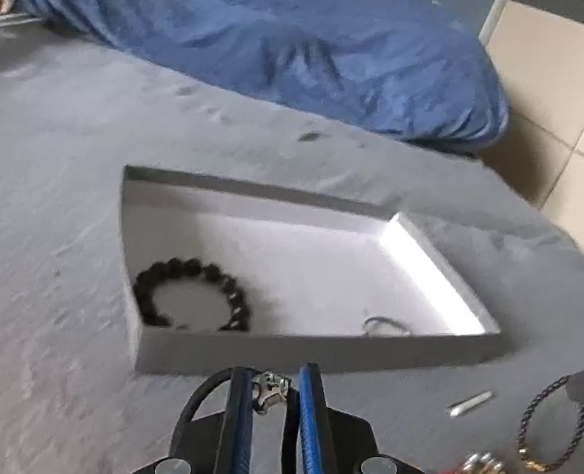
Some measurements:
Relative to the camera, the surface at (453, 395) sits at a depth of 31.5 centimetres.
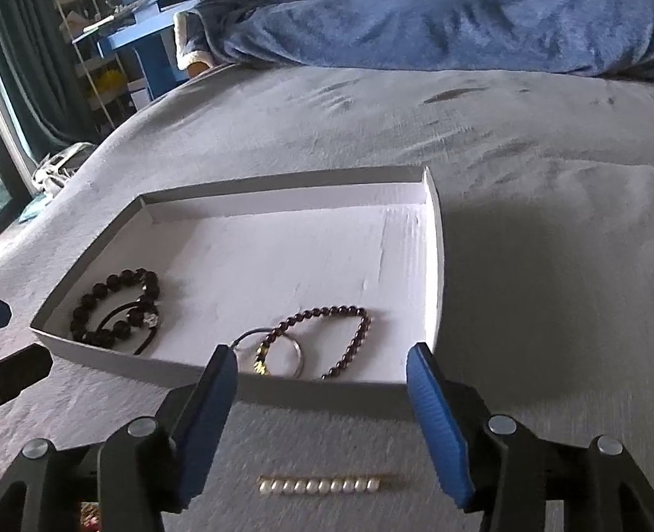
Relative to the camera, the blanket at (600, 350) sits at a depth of 17.4 centimetres.
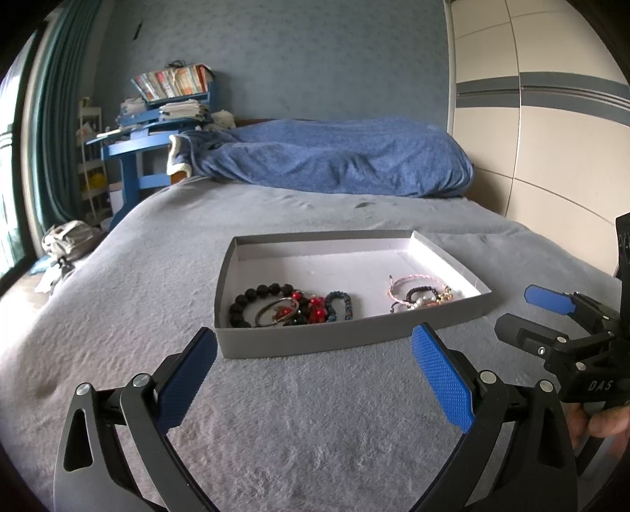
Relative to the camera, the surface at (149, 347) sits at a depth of 17.8 centimetres.
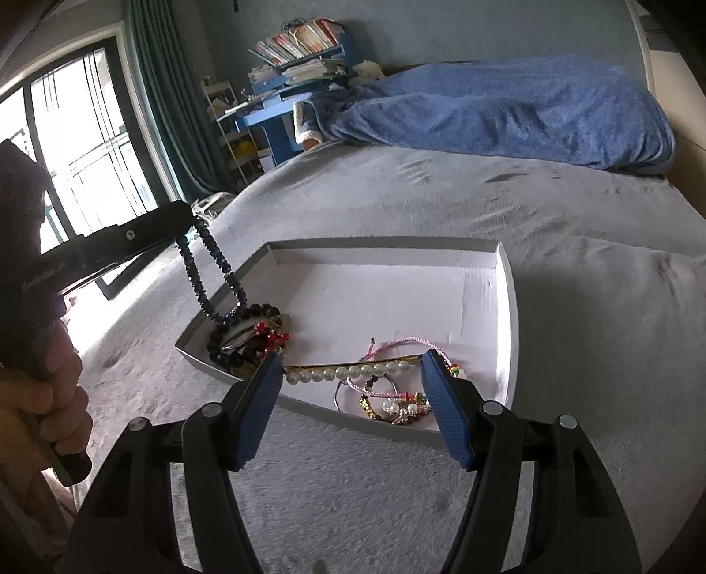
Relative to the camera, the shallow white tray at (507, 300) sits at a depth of 18.7 centimetres.
